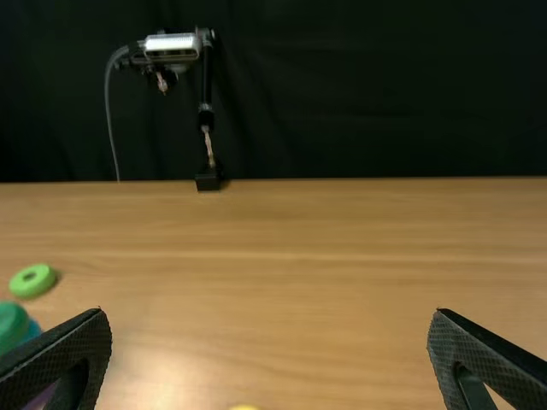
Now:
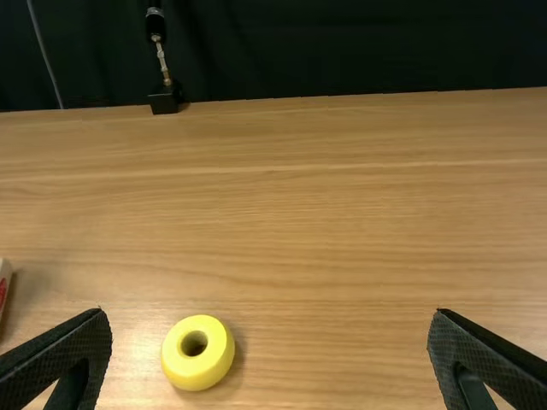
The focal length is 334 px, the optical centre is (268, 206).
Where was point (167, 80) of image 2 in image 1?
[211, 163]
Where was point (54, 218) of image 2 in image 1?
[115, 296]
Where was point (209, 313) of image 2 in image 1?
[251, 404]
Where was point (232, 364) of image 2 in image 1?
out of view
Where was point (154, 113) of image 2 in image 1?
[198, 189]
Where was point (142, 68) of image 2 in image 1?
[189, 146]
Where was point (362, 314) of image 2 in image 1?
out of view
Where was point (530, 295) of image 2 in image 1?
out of view
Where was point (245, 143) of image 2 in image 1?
[281, 227]
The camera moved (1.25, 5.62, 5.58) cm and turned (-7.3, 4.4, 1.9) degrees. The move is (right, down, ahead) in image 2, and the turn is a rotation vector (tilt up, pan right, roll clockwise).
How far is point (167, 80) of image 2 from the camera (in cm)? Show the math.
Same point in image 1: (211, 163)
Lens distortion: small
Corrected for the turn = (211, 163) rotated by (7.3, -4.4, -1.9) degrees = (180, 120)
Parallax in y = 120 − 80 = 40 px
Pixels from centre = 120 − 206 = -86 px
Depth = (focal length × move down − pixels from centre × move ahead) ÷ parallax = (334 × 5.62 − (-86) × 5.58) ÷ 40 = (1877.08 − (-479.88)) ÷ 40 = 2356.96 ÷ 40 = 58.9 cm
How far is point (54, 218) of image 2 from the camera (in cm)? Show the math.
Same point in image 1: (115, 296)
Lens distortion: small
Corrected for the turn = (115, 296) rotated by (7.3, -4.4, -1.9) degrees = (90, 260)
Parallax in y = 260 − 218 = 42 px
Pixels from centre = 260 − 206 = 54 px
Depth = (focal length × move down − pixels from centre × move ahead) ÷ parallax = (334 × 5.62 − 54 × 5.58) ÷ 42 = (1877.08 − 301.32) ÷ 42 = 1575.76 ÷ 42 = 37.5 cm
